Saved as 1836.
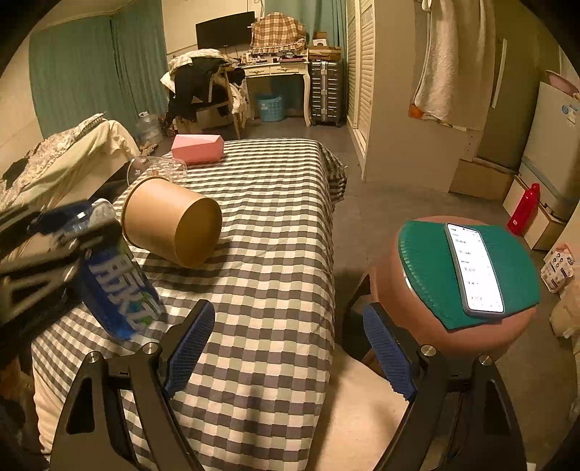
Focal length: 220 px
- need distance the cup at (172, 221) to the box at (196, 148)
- 276 mm
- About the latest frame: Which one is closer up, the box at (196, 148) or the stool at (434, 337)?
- the stool
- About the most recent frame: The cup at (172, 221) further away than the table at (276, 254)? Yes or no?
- no
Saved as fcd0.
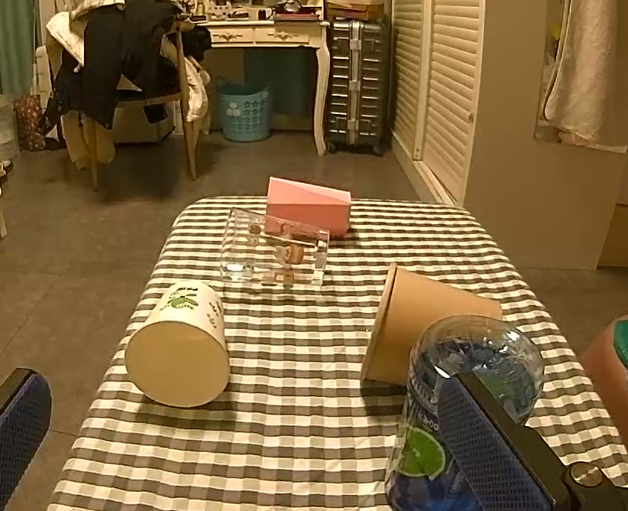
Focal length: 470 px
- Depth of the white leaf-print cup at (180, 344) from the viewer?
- 295 mm
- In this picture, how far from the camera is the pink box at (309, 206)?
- 528 mm
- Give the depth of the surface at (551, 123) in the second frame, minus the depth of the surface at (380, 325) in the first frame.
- 1187 mm
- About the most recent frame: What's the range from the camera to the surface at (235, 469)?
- 271 mm
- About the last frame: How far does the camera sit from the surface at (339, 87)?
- 2339 mm
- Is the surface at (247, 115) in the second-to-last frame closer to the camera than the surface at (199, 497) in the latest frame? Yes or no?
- no
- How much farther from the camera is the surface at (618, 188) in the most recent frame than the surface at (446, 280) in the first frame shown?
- 1153 mm
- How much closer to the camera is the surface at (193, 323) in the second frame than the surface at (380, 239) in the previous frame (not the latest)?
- 652 mm
